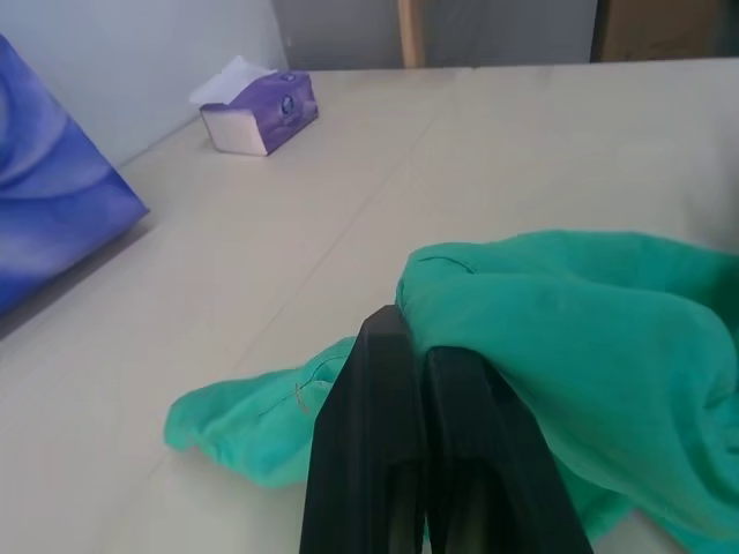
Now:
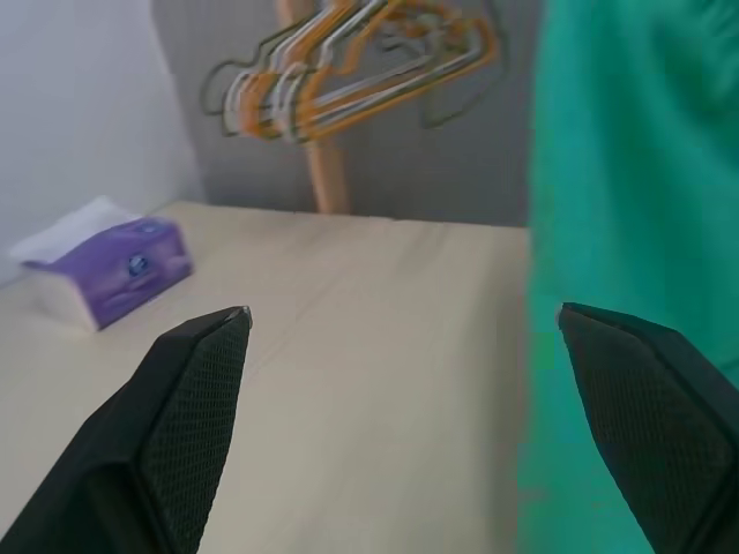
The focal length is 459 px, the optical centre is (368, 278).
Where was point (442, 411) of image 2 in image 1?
[548, 173]
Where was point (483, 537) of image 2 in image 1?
[589, 215]
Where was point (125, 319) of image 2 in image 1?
[283, 148]
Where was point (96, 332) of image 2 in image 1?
[265, 157]
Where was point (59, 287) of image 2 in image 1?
[235, 123]
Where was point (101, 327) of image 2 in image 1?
[268, 153]
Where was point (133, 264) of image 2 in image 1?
[285, 104]
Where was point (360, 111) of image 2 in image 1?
out of view
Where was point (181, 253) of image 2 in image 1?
[312, 98]
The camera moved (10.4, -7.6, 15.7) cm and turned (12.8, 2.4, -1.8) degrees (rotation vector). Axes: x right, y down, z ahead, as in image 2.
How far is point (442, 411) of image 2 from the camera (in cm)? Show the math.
Same point in image 1: (548, 173)
Lens distortion: small
Corrected for the turn = (548, 173) rotated by (-12.8, -2.4, 1.8) degrees = (524, 283)
Parallax in y = 283 - 411 = -128 px
Pixels from centre = 283 - 278 = 5 px
Depth = (focal length × move down - pixels from centre × move ahead) / parallax = (459 × (-7.6) - 5 × 15.7) / (-128) = (-3488.4 - 78.5) / (-128) = -3566.9 / (-128) = 27.9 cm
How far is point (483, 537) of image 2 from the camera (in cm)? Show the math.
Same point in image 1: (589, 215)
Lens distortion: small
Corrected for the turn = (589, 215) rotated by (-12.8, -2.4, 1.8) degrees = (565, 325)
Parallax in y = 325 - 537 = -212 px
Pixels from centre = 325 - 278 = 47 px
Depth = (focal length × move down - pixels from centre × move ahead) / parallax = (459 × (-7.6) - 47 × 15.7) / (-212) = (-3488.4 - 737.9) / (-212) = -4226.3 / (-212) = 19.9 cm
